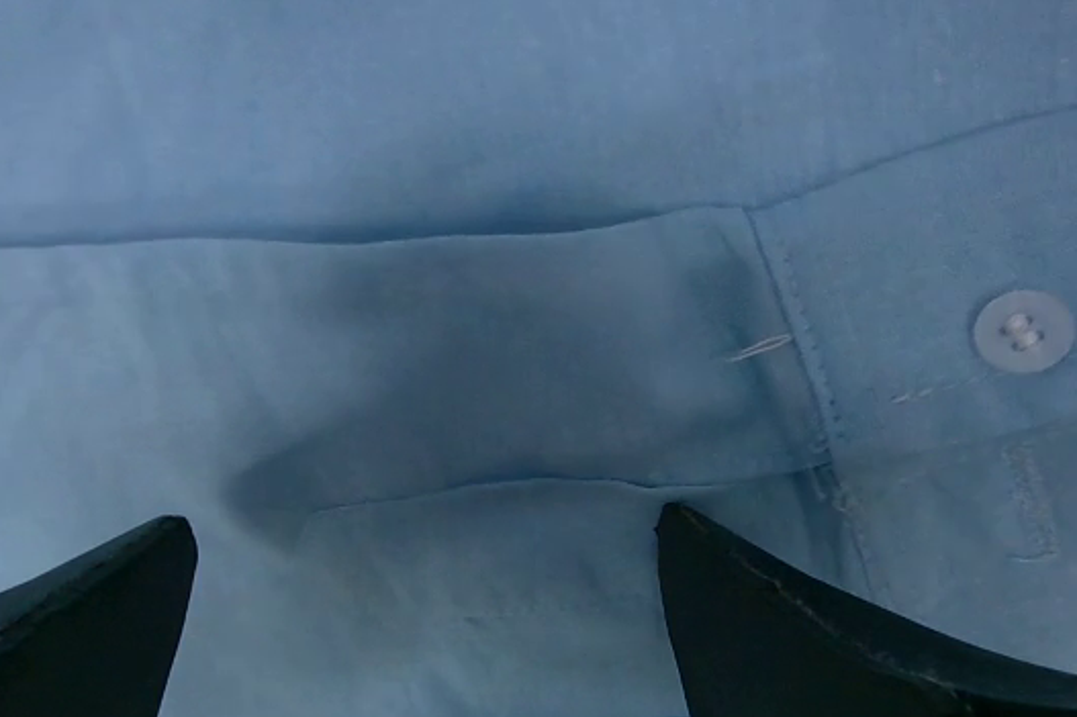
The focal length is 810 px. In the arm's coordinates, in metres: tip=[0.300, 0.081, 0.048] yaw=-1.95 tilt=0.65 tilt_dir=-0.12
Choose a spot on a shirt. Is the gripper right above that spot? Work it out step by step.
Shirt: at (403, 258)
Going straight down, the gripper lands at: (443, 498)
Gap right in the picture: about -0.006 m
Gap up in the picture: about 0.048 m
Picture right, in the arm's axes = (cos(yaw), sin(yaw)) = (cos(-1.95), sin(-1.95)) = (-0.370, -0.929)
Picture up, in the arm's axes = (-sin(yaw), cos(yaw)) = (0.929, -0.370)
Move = gap right * picture right + gap up * picture up = -0.006 * (-0.370, -0.929) + 0.048 * (0.929, -0.370) = (0.047, -0.012) m
Goal = tip + move = (0.300, 0.081) + (0.047, -0.012) = (0.347, 0.069) m
Length of the move = sqrt(0.047^2 + (-0.012)^2) = 0.049 m
Lined up (within 0.02 m)? 0.049 >= 0.02, so no
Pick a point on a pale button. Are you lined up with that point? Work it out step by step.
Pale button: at (1022, 327)
Going straight down, the gripper lands at: (443, 498)
Gap right in the picture: about 0.103 m
Gap up in the picture: about 0.036 m
Picture right, in the arm's axes = (cos(yaw), sin(yaw)) = (cos(-1.95), sin(-1.95)) = (-0.370, -0.929)
Picture up, in the arm's axes = (-sin(yaw), cos(yaw)) = (0.929, -0.370)
Move = gap right * picture right + gap up * picture up = 0.103 * (-0.370, -0.929) + 0.036 * (0.929, -0.370) = (-0.005, -0.109) m
Goal = tip + move = (0.300, 0.081) + (-0.005, -0.109) = (0.295, -0.028) m
Length of the move = sqrt((-0.005)^2 + (-0.109)^2) = 0.109 m
Lined up (within 0.02 m)? 0.109 >= 0.02, so no
